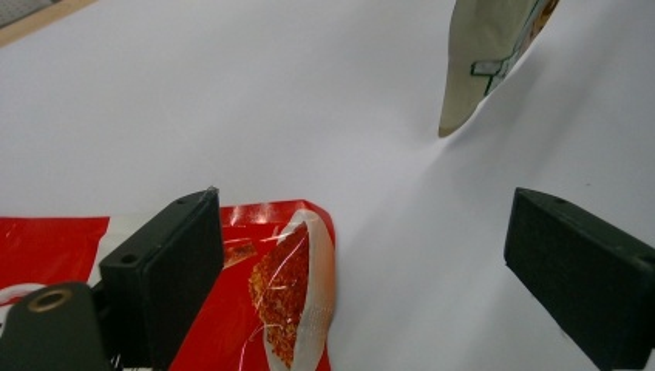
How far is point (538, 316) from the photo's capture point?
14.1 cm

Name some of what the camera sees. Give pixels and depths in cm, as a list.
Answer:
- red packet (263, 308): 13.3 cm

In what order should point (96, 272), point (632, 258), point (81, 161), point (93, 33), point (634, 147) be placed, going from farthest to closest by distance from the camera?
1. point (93, 33)
2. point (81, 161)
3. point (634, 147)
4. point (96, 272)
5. point (632, 258)

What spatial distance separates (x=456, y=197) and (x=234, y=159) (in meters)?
0.128

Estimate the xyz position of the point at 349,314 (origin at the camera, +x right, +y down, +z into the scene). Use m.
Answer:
(0.010, 0.057, 0.147)

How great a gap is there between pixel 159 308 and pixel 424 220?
5.22 inches

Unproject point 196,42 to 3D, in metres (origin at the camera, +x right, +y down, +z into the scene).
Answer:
(-0.106, -0.116, 0.272)

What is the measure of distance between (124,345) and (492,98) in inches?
8.84

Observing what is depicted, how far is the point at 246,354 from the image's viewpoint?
4.90 inches

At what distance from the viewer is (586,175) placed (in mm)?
176

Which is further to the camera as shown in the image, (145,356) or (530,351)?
(530,351)

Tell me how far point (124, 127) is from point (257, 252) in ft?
0.480

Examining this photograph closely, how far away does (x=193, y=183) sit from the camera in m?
0.194

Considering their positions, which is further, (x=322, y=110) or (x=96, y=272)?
(x=322, y=110)

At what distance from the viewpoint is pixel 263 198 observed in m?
0.185

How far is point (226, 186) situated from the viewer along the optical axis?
0.191 meters

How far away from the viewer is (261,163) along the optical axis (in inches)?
7.81

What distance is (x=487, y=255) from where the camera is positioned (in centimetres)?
15.7
